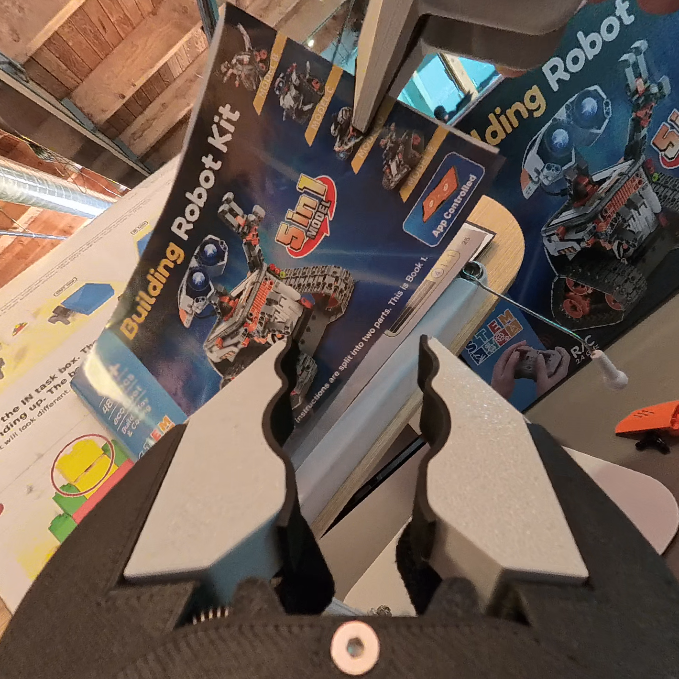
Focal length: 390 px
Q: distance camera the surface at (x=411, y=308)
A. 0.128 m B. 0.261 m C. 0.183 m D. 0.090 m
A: C. 0.183 m
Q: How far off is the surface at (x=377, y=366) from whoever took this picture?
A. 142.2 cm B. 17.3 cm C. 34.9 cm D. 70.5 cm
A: B. 17.3 cm
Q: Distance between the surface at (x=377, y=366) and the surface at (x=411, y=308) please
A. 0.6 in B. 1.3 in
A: B. 1.3 in
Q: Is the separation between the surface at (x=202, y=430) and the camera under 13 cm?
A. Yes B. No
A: A. Yes
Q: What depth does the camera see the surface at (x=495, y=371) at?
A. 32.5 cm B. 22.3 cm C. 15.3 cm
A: A. 32.5 cm
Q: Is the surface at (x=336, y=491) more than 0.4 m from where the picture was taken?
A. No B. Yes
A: A. No
